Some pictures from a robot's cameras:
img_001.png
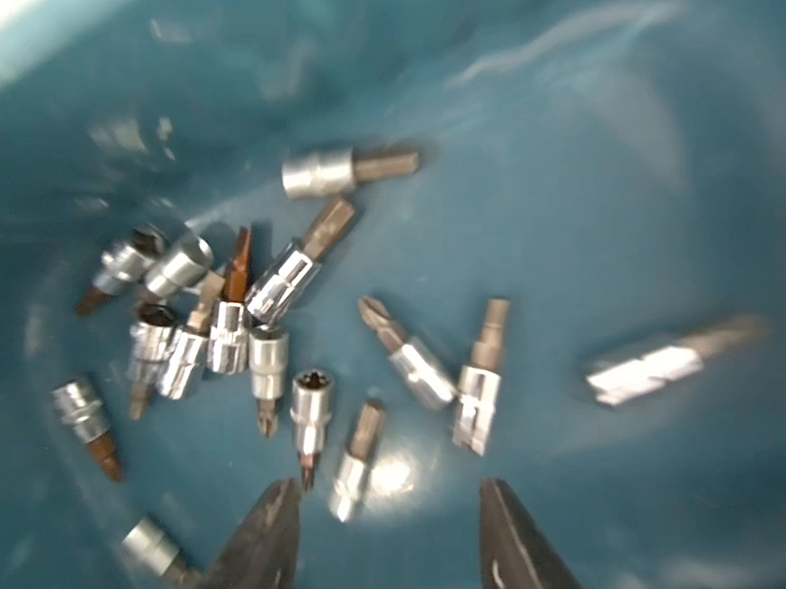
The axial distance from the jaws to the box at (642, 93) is 3.8 centimeters.
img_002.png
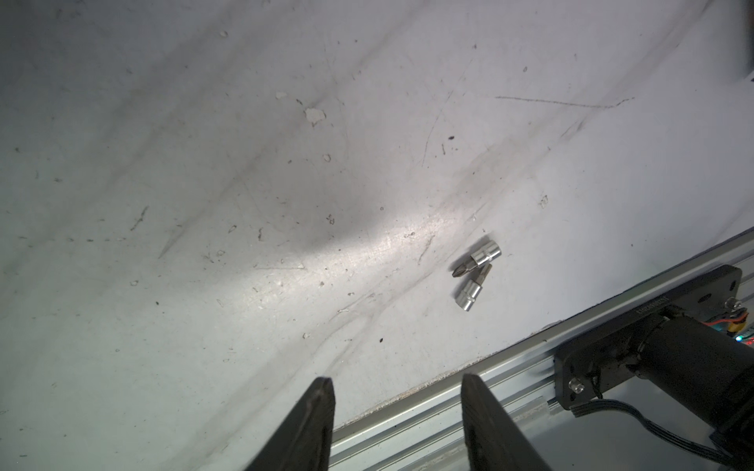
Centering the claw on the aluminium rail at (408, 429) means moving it 1.8 centimeters right and 13.6 centimeters down.
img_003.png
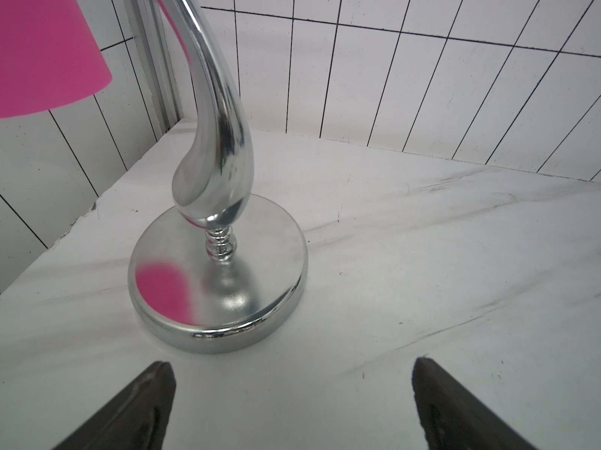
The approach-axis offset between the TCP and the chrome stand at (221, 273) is 9.7 centimeters.
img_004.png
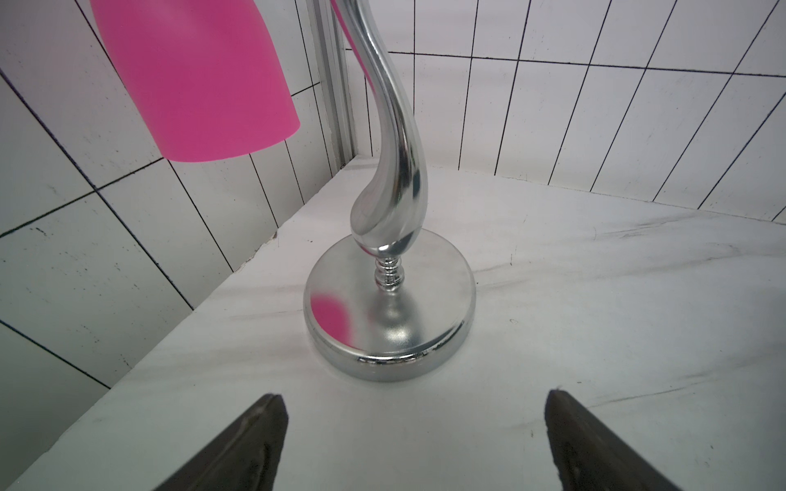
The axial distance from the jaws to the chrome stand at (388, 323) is 9.7 centimeters.
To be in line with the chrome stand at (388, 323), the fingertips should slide 1.0 centimeters left.
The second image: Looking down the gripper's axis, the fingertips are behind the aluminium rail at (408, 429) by 6.0 centimeters.
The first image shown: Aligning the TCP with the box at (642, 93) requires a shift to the right.
